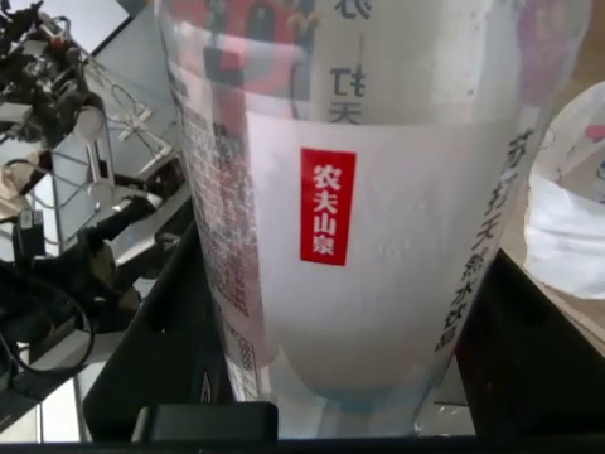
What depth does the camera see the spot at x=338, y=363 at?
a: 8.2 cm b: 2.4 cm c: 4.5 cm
a
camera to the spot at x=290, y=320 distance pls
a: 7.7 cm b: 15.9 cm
a
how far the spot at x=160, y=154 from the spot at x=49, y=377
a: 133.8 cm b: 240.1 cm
b
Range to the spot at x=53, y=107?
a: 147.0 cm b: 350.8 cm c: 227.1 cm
a
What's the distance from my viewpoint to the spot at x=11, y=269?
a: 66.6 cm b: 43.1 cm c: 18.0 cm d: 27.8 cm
b
